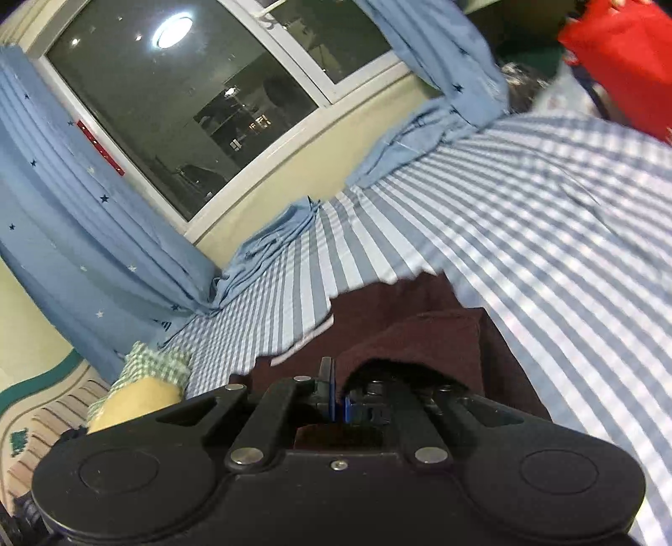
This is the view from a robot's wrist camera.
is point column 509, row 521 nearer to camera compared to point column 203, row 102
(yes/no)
Yes.
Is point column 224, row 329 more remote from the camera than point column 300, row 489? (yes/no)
Yes.
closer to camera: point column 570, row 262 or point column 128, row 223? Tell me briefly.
Point column 570, row 262.
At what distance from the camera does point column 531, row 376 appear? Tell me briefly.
The depth is 296 millimeters.
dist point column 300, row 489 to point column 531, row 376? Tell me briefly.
Around 339 millimeters, point to point.
